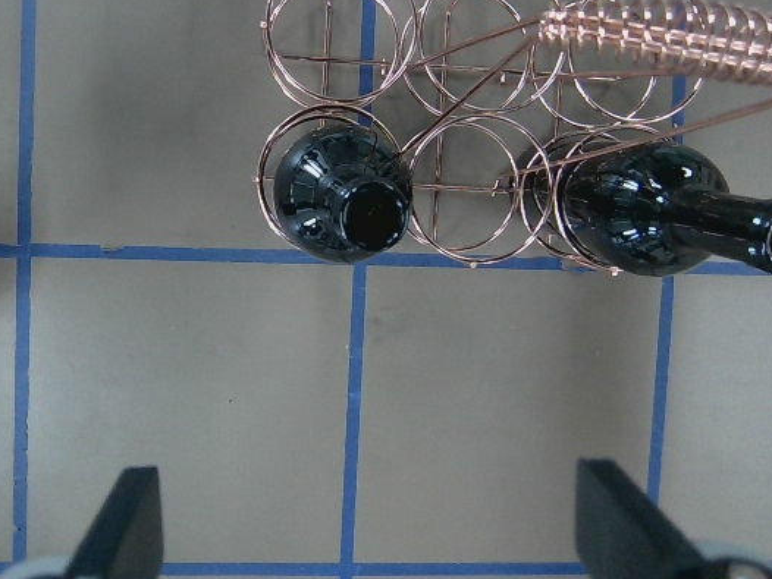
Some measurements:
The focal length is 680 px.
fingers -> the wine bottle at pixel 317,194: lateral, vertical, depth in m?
Left by 0.010 m, up by 0.059 m, forward by 0.165 m
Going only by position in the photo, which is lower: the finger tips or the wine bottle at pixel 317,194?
The finger tips
